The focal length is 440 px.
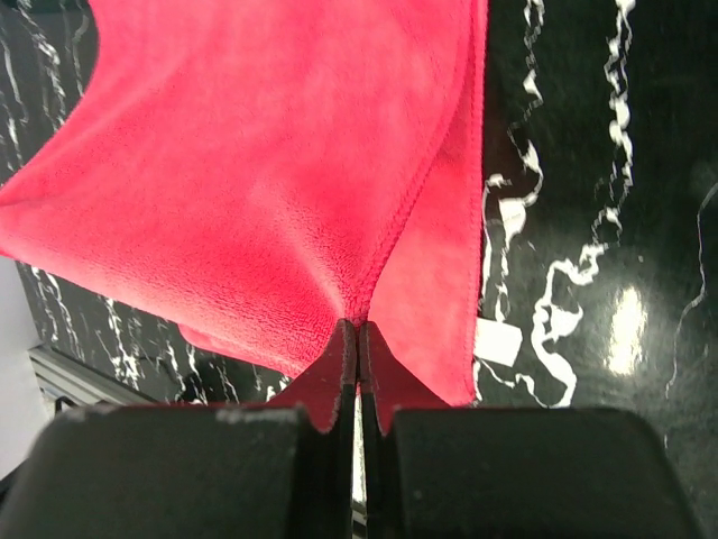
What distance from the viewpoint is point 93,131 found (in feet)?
0.944

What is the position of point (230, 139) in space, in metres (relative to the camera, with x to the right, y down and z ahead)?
(-0.080, -0.081, 0.263)

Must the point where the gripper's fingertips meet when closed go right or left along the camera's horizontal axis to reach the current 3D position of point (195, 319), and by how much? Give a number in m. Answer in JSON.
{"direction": "left", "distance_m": 0.073}

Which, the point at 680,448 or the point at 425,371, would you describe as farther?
the point at 425,371

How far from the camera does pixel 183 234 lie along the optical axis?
0.224 m

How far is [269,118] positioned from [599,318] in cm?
21.1

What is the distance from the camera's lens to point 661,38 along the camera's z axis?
0.175 meters

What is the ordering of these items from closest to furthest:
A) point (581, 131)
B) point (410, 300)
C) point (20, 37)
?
1. point (581, 131)
2. point (410, 300)
3. point (20, 37)

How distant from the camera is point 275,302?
7.02 inches

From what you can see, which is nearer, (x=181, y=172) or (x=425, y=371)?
(x=181, y=172)

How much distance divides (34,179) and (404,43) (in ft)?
0.813

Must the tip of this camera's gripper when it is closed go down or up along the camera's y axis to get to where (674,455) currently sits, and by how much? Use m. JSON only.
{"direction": "down", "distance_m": 0.072}

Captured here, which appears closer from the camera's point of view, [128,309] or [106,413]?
[106,413]

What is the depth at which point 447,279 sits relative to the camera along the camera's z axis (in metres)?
0.256

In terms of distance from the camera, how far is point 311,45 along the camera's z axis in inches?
9.60

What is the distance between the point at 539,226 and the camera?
222mm

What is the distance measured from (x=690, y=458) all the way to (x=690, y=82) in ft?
0.580

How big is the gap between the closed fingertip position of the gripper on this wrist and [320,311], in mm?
24

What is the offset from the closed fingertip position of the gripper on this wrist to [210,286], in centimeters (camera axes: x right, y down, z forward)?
(-6.6, -1.4, 4.5)

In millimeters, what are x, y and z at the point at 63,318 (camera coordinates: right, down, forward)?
(-403, 59, 583)

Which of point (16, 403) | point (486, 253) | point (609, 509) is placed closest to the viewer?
point (609, 509)

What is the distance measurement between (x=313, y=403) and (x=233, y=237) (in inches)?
5.81

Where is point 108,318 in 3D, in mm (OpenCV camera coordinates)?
(-300, 52, 512)

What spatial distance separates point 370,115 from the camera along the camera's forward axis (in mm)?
225

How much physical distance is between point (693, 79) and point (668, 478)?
20.2 cm

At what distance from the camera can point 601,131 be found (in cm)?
19.5

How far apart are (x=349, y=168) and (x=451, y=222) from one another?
0.066 metres
